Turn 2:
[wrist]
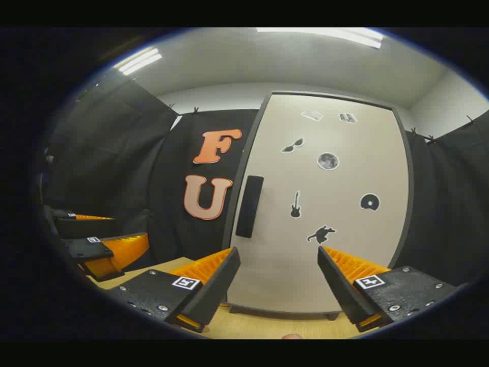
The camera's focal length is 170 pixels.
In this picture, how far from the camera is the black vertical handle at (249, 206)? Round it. 0.31 m.
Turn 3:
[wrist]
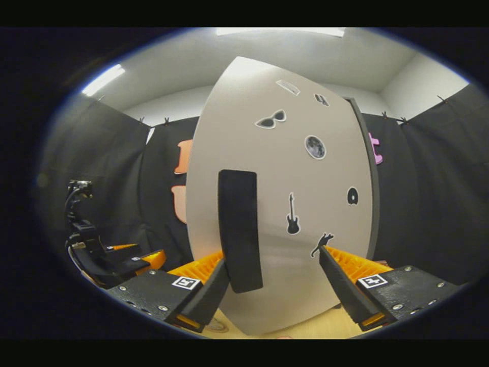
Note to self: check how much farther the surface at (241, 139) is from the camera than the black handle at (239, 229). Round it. 0.04 m.
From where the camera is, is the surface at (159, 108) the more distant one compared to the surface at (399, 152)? Yes.
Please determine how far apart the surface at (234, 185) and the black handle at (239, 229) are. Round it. 0.04 m.
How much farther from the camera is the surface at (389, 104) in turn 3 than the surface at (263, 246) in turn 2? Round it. 0.94 m.
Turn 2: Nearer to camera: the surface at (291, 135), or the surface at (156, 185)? The surface at (291, 135).
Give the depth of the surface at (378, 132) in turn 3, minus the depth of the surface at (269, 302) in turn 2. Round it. 0.49 m.
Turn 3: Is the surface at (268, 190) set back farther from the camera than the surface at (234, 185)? Yes.
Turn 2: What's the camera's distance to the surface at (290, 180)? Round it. 0.31 m.
